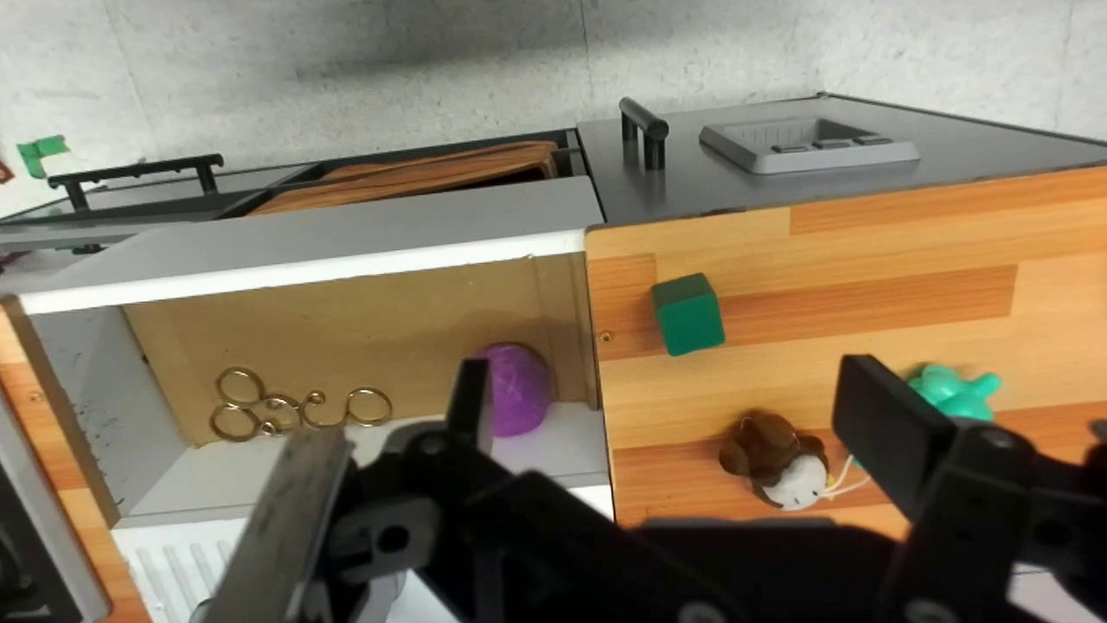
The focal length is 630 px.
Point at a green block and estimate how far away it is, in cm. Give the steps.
Pixel: (686, 301)
Opposite edges: (679, 277), (697, 349)
Size in pixels = sqrt((697 - 679)**2 + (349 - 277)**2) = 74 px
True size ~ 4.0 cm
Distance = focal length * true size / size in pixels = 630 * 4.0 / 74 = 34.1 cm
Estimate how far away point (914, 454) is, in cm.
12.9
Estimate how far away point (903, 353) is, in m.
0.356
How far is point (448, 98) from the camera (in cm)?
88.4
